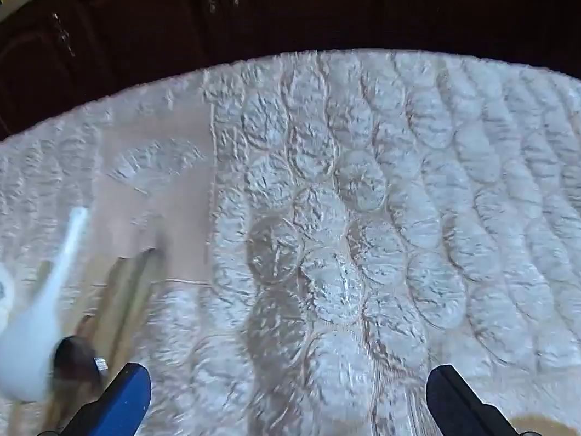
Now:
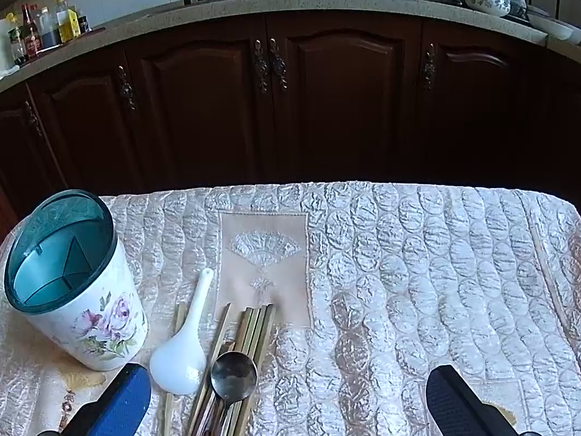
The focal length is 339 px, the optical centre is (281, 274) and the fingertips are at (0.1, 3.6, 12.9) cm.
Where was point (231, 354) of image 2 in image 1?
[66, 340]
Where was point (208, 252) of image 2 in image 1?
[84, 185]
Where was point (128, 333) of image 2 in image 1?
out of view
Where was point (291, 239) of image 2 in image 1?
[191, 145]
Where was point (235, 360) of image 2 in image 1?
[65, 351]
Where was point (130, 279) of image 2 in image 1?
out of view
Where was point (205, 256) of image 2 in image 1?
[80, 192]
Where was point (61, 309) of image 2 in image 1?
out of view
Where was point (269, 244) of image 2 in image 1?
[161, 158]
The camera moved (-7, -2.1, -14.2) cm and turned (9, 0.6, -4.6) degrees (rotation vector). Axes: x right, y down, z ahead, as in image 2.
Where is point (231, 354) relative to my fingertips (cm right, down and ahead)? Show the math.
In image 1: (66, 340)
Lens distortion: too large to triangulate
Depth by eye ~ 28.0 cm
Right of the camera ~ -4.3 cm
Down from the camera ~ 6.7 cm
Offset = (right, down, depth) - fingertips = (-4.3, 6.7, 28.0) - (0.1, 3.6, 12.9) = (-4.4, 3.1, 15.1) cm
Would the fingertips close on that exact spot? no
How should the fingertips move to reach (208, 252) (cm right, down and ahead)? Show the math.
In image 1: (84, 185)
Lens distortion: too large to triangulate
Depth by eye ~ 37.8 cm
Right of the camera ~ -8.3 cm
Down from the camera ~ -2.6 cm
Offset = (right, down, depth) - fingertips = (-8.3, -2.6, 37.8) - (0.1, 3.6, 12.9) = (-8.4, -6.2, 24.9) cm
Would the fingertips close on that exact spot? no
